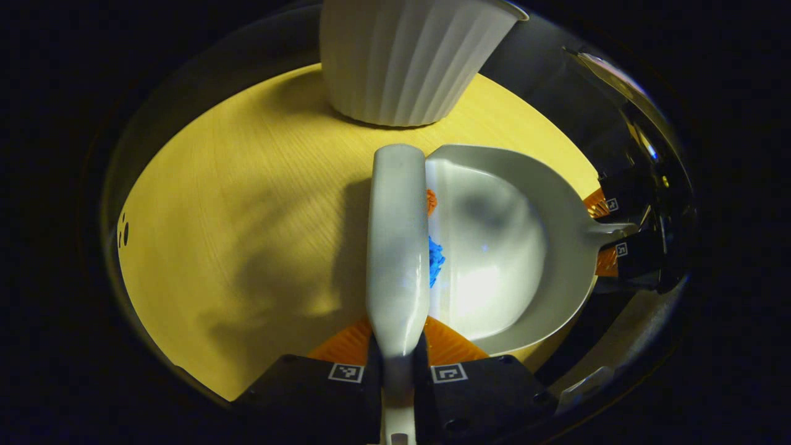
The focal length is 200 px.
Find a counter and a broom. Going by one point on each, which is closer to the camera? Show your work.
Counter: at (247, 216), depth: about 15.6 cm
Broom: at (398, 241), depth: about 10.2 cm
Compare the depths: 10.2 < 15.6
Closer to the camera: broom
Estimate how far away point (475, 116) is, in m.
0.234
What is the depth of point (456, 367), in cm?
6.0
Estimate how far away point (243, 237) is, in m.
0.150
